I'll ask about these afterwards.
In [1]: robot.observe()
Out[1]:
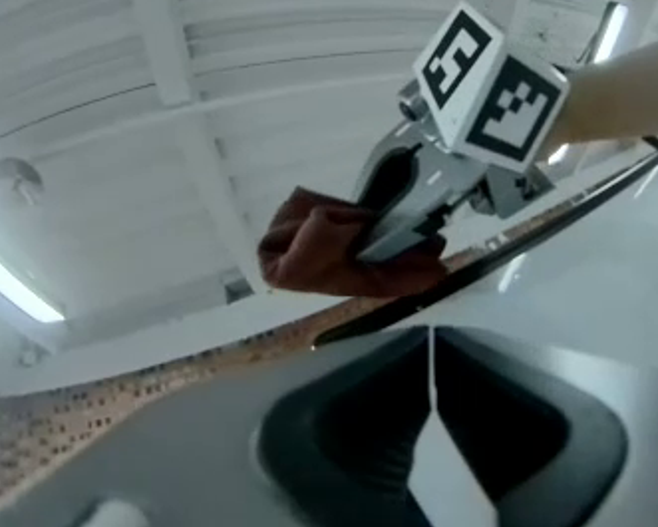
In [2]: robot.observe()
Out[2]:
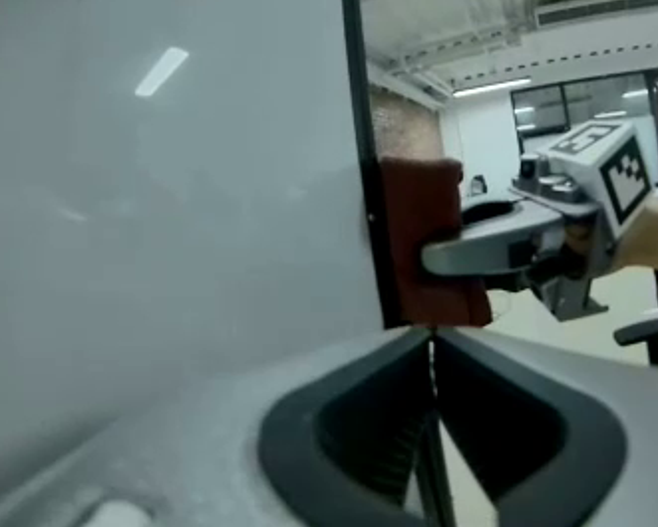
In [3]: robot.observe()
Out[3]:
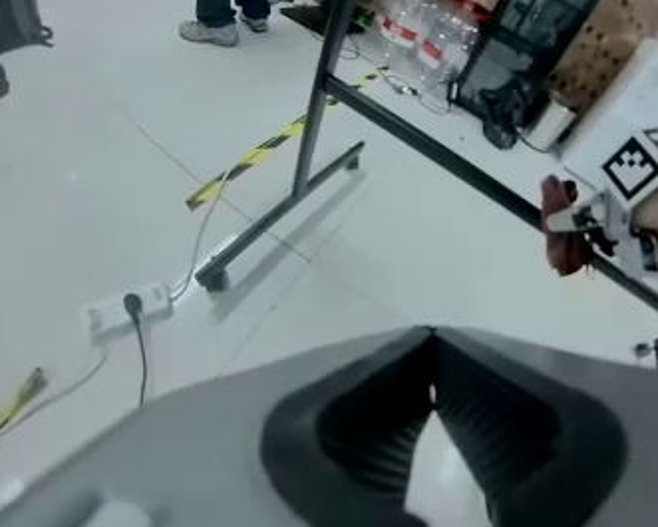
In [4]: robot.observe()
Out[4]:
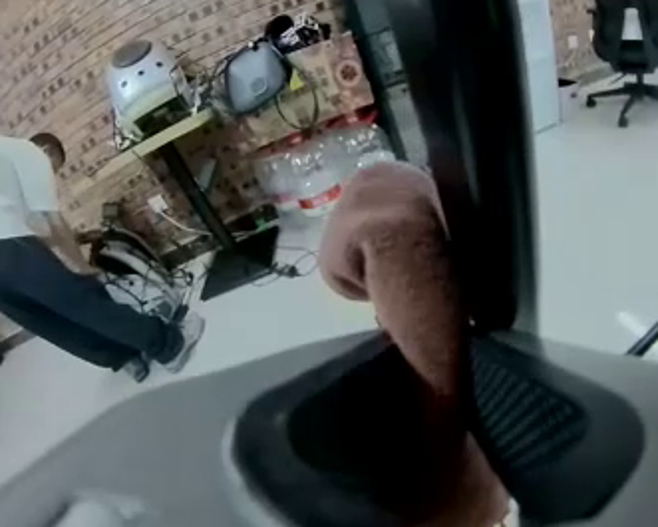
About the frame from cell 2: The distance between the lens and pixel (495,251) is 0.17 m.
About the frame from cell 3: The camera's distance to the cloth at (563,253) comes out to 0.33 m.
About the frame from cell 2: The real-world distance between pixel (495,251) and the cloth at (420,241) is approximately 0.05 m.
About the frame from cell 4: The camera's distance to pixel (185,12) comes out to 1.10 m.
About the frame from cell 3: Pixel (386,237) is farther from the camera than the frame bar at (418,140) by 0.38 m.
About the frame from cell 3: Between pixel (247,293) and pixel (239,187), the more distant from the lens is pixel (239,187).
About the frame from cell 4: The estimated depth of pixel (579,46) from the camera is 1.21 m.
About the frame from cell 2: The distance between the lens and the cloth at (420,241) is 0.19 m.
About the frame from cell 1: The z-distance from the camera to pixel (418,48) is 1.13 m.
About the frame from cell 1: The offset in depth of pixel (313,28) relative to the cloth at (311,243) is 0.76 m.
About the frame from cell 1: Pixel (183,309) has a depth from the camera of 2.04 m.
